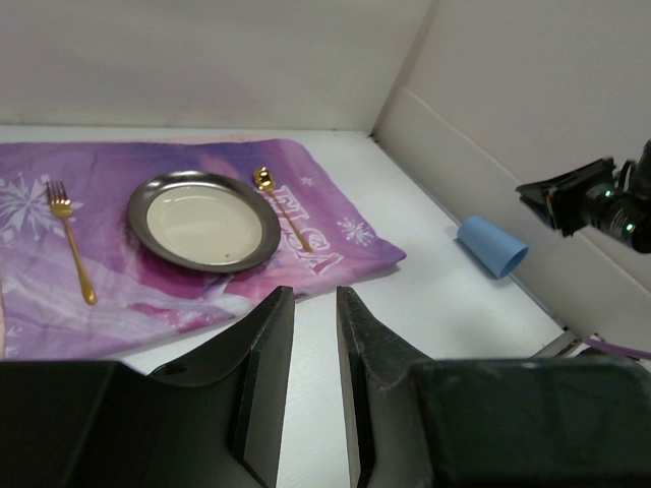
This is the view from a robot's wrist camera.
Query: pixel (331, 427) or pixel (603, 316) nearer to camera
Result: pixel (331, 427)
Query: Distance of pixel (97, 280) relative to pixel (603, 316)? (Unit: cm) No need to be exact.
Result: 88 cm
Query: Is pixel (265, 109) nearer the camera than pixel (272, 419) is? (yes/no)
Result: no
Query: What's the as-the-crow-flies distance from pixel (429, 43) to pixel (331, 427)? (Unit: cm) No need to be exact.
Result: 90 cm
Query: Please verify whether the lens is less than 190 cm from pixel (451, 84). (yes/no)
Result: yes
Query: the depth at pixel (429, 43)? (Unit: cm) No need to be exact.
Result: 96 cm
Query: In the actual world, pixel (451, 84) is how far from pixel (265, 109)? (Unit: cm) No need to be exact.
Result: 44 cm
